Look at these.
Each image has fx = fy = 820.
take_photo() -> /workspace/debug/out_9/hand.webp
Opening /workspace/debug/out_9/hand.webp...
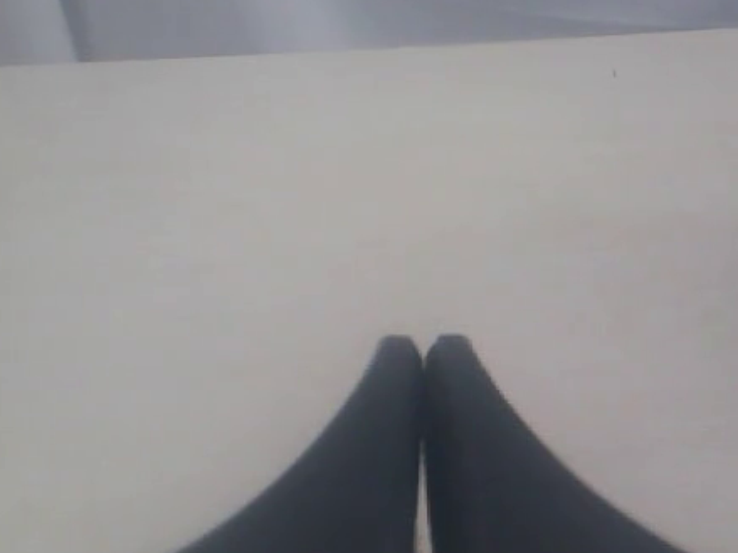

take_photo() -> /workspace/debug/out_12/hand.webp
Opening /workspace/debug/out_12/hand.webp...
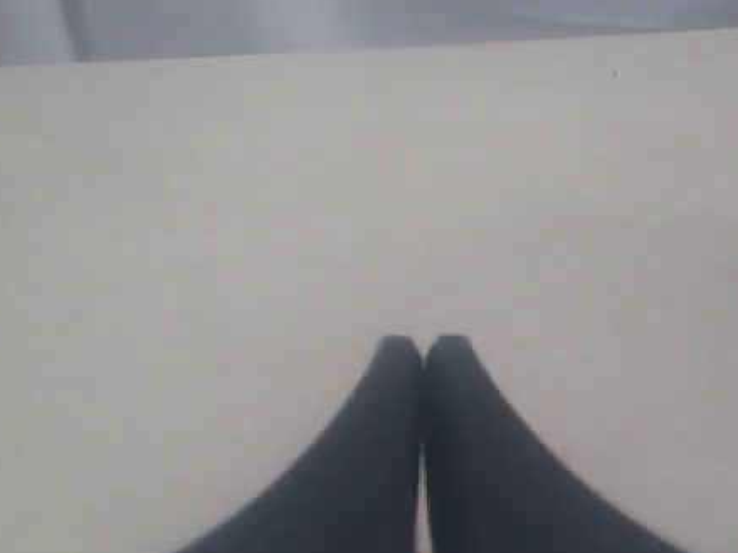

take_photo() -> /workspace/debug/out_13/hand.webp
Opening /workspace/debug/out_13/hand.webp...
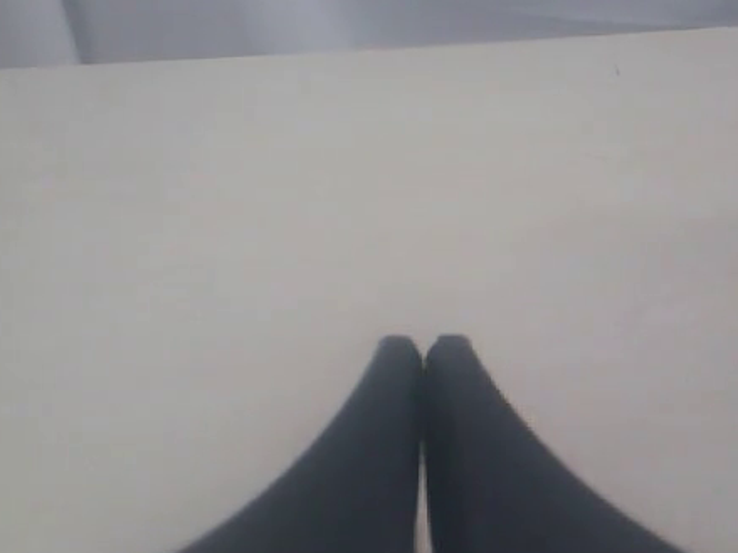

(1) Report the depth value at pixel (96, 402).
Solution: Along the camera's viewing axis, pixel (96, 402) is 15.2 inches out.
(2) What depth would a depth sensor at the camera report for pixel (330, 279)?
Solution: Relative to the camera, pixel (330, 279) sits at a depth of 17.3 inches.
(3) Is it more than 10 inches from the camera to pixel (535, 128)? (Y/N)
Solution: Y
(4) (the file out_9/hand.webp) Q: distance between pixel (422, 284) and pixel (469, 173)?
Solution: The vector from pixel (422, 284) to pixel (469, 173) has a length of 4.2 inches.
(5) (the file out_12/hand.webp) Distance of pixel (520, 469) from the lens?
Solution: The distance from the camera to pixel (520, 469) is 3.2 inches.
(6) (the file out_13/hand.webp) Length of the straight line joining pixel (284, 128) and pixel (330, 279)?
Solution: Measured in 3D, the distance from pixel (284, 128) to pixel (330, 279) is 6.9 inches.
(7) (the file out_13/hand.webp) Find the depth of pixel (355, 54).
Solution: From the lens, pixel (355, 54) is about 26.5 inches away.
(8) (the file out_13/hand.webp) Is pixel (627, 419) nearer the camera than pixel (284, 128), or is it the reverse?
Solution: Of the two, pixel (627, 419) and pixel (284, 128), the one nearest the camera is pixel (627, 419).
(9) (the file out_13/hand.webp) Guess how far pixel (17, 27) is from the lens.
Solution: The estimated depth of pixel (17, 27) from the camera is 29.7 inches.
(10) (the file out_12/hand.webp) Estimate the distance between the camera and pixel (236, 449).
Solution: The range from the camera to pixel (236, 449) is 13.7 inches.
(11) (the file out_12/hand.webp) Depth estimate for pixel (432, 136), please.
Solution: The depth of pixel (432, 136) is 21.0 inches.
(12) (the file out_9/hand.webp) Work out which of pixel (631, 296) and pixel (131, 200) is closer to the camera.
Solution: Between pixel (631, 296) and pixel (131, 200), the lens is nearest to pixel (631, 296).
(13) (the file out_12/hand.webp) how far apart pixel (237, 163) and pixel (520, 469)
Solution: The distance of pixel (237, 163) from pixel (520, 469) is about 17.9 inches.
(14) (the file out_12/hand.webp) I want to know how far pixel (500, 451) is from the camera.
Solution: The distance between the camera and pixel (500, 451) comes out to 3.3 inches.
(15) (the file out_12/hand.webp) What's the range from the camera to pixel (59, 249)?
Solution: Relative to the camera, pixel (59, 249) sits at a depth of 17.9 inches.
